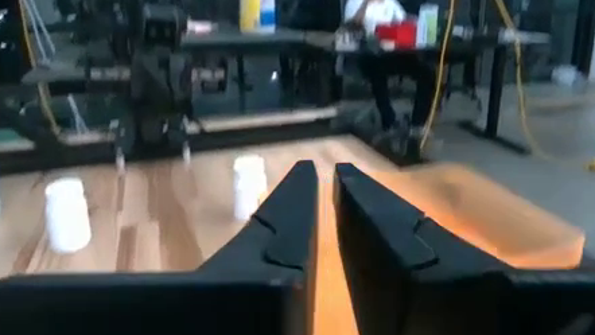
Prompt: Before I go further, how long is the bottle at (67, 214)?
Response: 8 centimeters.

